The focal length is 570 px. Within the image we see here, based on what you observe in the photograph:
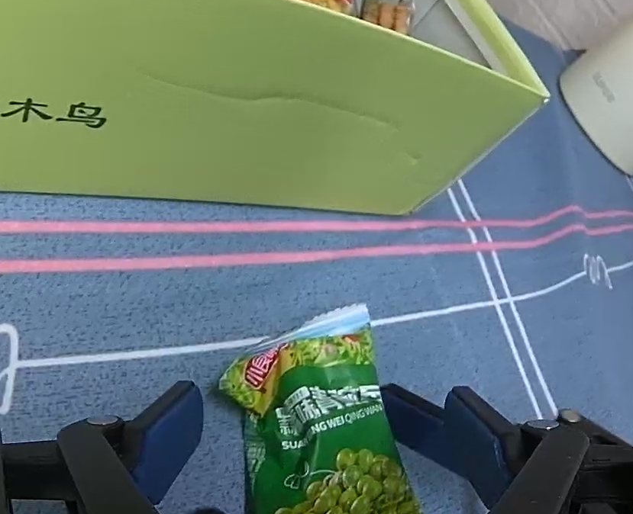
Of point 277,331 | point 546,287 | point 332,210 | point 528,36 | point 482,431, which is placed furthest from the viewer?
point 528,36

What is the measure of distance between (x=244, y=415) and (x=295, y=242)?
7.7 centimetres

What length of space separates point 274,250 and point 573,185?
28.5 centimetres

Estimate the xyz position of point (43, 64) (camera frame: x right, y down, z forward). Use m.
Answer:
(-0.070, -0.049, 0.128)

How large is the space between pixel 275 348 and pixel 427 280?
105mm

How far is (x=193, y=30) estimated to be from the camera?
0.135 meters

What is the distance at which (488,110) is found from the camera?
0.666 ft

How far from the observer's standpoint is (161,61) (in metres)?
0.141

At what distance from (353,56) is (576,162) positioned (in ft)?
1.154

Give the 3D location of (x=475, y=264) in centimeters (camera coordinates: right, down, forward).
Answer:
(8.1, 0.4, 28.2)

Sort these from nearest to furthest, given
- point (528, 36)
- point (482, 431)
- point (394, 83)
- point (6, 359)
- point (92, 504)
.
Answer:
point (92, 504) < point (482, 431) < point (6, 359) < point (394, 83) < point (528, 36)

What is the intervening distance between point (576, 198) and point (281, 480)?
331 mm

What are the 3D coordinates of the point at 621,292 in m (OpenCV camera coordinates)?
(0.219, 0.025, 0.367)

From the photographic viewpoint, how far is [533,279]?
305 mm

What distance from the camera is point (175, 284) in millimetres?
185

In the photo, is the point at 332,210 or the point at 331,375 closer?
the point at 331,375

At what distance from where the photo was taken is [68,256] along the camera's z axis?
0.552 feet

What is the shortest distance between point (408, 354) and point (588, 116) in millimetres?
384

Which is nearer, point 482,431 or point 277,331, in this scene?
point 482,431

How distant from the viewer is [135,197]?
0.628 feet

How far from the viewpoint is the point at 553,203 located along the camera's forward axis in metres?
0.362

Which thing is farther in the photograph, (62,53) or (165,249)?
(165,249)

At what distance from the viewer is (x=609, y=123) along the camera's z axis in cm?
47.6
